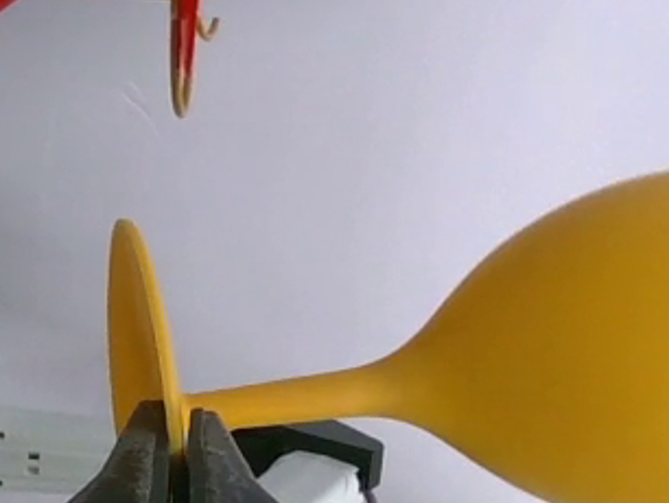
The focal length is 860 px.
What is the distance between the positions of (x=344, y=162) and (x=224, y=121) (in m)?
0.129

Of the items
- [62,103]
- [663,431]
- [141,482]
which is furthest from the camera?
[62,103]

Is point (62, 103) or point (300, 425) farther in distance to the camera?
point (62, 103)

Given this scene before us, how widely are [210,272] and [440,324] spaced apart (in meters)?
0.712

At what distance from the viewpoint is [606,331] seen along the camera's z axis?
0.545 feet

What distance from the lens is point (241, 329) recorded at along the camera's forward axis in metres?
0.876

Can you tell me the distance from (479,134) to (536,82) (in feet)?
0.240

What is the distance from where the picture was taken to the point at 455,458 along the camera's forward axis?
3.022 ft

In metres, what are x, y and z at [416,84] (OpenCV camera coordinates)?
(0.078, -0.165, 0.883)

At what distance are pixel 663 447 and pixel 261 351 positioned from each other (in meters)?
0.727

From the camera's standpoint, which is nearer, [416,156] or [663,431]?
[663,431]

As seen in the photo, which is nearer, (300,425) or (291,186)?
(300,425)

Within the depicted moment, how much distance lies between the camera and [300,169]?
2.883 feet

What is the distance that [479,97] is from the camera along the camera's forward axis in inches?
34.83

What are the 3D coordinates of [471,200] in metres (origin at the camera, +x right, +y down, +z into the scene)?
(0.131, -0.050, 0.884)

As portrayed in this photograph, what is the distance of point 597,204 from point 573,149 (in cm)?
72.8

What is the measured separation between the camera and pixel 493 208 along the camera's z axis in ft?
2.905

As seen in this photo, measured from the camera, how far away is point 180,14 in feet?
0.960

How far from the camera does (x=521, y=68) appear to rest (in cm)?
88.6

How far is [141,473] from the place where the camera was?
10.4 cm

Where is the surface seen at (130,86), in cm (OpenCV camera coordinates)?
(-21.1, -17.1, 87.4)

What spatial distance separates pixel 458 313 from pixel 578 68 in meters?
0.763

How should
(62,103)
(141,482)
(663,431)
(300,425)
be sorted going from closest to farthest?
(141,482)
(663,431)
(300,425)
(62,103)
